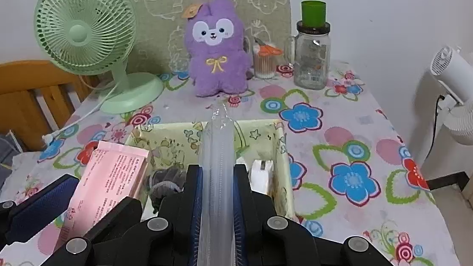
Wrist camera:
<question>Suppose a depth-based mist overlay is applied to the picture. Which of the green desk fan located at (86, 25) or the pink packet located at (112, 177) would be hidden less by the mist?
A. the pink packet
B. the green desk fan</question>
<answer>A</answer>
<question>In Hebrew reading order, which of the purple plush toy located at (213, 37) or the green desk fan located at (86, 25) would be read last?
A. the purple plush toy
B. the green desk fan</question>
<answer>B</answer>
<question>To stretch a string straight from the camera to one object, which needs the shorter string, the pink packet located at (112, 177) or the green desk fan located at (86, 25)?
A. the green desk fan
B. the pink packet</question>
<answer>B</answer>
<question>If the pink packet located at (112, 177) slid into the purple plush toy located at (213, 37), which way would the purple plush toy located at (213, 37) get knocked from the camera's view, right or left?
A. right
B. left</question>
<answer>A</answer>
